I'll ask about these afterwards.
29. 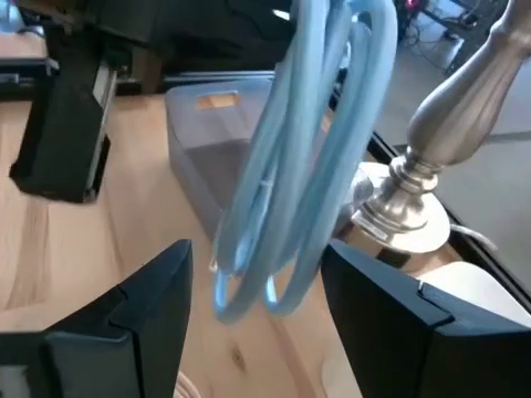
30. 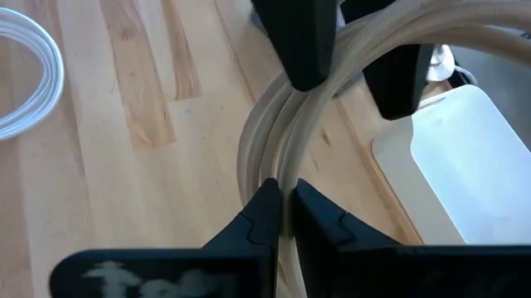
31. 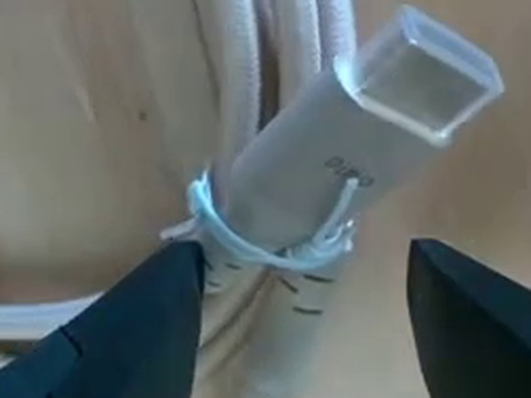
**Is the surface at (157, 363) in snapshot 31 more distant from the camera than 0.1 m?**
No.

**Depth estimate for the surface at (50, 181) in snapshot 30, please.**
That's 0.24 m.

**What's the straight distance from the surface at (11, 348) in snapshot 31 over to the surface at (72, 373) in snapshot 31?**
~0.05 m

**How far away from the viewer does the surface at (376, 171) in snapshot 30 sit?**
0.34 m, roughly.

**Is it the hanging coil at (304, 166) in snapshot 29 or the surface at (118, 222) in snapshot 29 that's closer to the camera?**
The hanging coil at (304, 166) in snapshot 29.

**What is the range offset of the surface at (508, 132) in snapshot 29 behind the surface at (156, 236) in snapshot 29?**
Roughly 2.29 m.

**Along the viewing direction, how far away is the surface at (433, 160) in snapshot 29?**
It's about 0.33 m away.

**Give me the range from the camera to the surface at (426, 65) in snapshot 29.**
Roughly 3.20 m.

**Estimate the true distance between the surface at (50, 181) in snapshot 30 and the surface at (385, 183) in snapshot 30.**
approx 0.35 m

